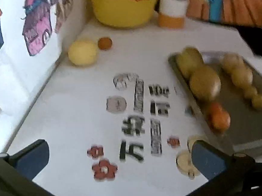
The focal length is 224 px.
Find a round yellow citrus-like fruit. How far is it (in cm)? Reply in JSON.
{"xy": [83, 53], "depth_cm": 43.1}
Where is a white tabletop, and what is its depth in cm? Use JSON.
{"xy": [142, 47], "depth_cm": 53.2}
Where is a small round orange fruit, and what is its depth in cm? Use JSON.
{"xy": [105, 43], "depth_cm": 50.5}
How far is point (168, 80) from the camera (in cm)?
42.9
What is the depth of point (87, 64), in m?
0.443
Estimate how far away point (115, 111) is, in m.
0.352
